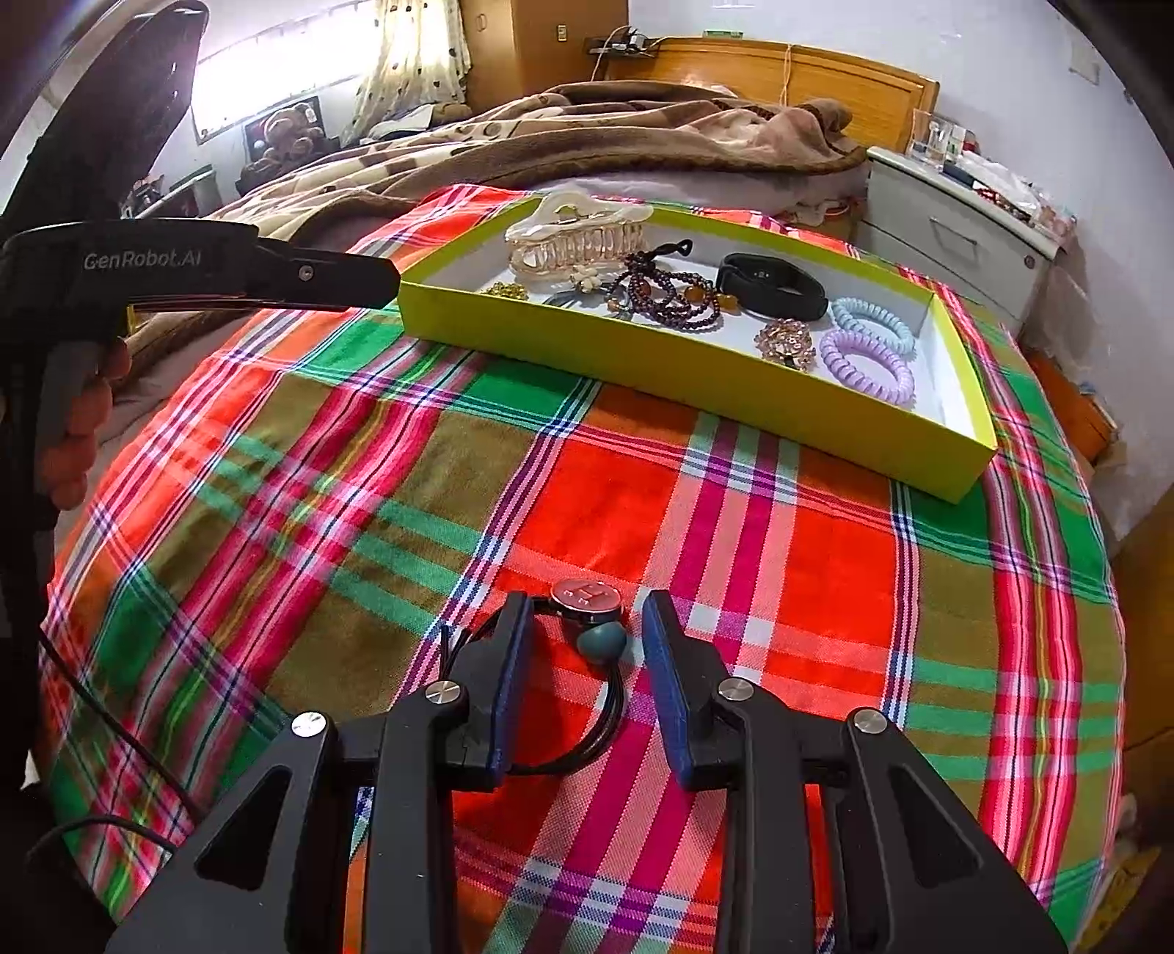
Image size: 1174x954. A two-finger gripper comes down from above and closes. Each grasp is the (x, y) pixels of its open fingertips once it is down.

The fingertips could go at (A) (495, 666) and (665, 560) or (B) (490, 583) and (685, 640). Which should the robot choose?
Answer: A

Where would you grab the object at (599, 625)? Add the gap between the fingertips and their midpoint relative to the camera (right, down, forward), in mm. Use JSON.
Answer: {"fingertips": [[533, 660], [643, 575]], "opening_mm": 40, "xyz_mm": [2, 34, 123]}

